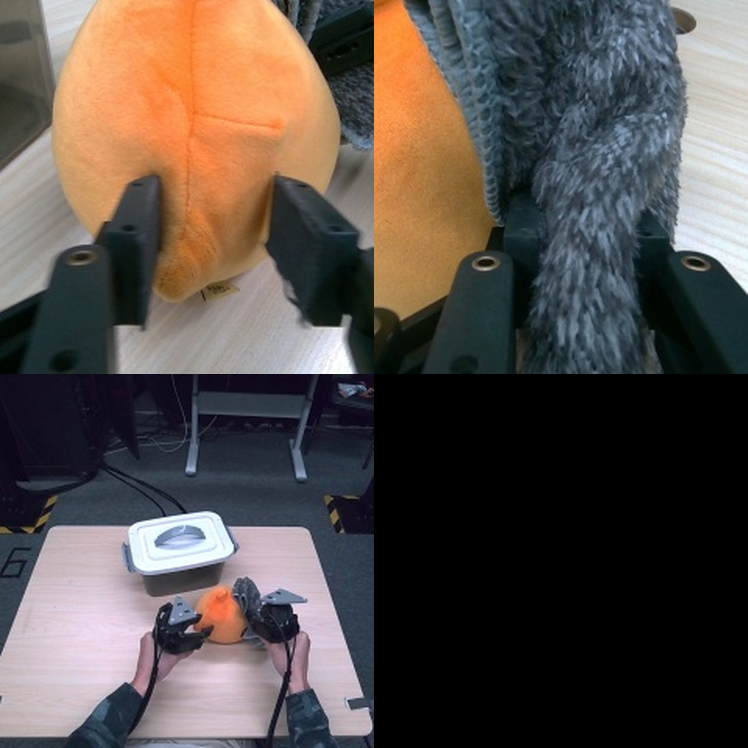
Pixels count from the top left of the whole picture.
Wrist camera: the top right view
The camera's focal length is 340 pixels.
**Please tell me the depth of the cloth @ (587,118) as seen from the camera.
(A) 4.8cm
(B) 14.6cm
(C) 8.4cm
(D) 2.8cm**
C

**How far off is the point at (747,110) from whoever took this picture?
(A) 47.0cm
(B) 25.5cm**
B

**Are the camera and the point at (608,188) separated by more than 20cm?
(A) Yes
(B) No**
B

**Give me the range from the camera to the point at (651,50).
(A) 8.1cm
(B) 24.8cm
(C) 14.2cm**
A

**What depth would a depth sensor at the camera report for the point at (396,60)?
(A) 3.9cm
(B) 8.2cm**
B

